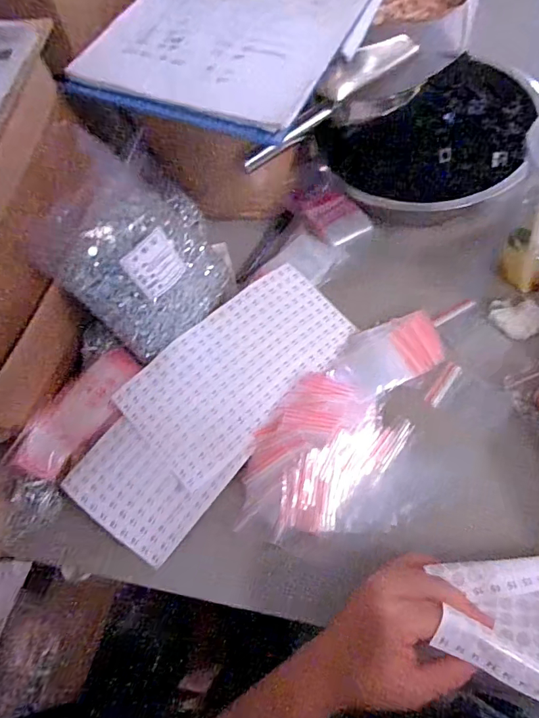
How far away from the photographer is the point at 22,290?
380 millimetres

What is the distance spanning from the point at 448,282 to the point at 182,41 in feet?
1.143

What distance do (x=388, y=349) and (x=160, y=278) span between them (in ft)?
0.741

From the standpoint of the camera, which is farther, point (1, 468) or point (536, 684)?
point (1, 468)

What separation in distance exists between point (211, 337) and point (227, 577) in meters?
0.218

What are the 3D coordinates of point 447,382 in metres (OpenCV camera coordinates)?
(0.172, 0.024, 0.414)

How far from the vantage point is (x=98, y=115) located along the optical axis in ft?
1.411

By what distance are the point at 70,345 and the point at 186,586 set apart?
0.249 m

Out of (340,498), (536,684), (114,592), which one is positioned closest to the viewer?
(536,684)

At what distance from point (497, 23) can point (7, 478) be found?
2.942 feet

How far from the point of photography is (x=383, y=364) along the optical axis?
42.9 cm

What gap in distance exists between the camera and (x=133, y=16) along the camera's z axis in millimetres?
460

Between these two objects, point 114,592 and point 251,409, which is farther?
point 114,592

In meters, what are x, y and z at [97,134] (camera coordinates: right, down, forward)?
(-0.156, -0.205, 0.432)

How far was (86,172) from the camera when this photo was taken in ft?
1.384

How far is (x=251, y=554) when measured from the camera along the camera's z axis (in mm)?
383

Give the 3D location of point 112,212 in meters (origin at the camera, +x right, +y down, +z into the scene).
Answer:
(-0.143, -0.134, 0.430)

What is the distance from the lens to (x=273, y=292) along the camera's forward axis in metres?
0.469

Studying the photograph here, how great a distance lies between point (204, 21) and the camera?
45.5 centimetres

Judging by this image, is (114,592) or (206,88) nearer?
(206,88)

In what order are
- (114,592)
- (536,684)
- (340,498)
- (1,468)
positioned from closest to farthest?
1. (536,684)
2. (340,498)
3. (1,468)
4. (114,592)

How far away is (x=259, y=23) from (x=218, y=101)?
0.113m

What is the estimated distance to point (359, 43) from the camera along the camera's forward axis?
0.477 metres
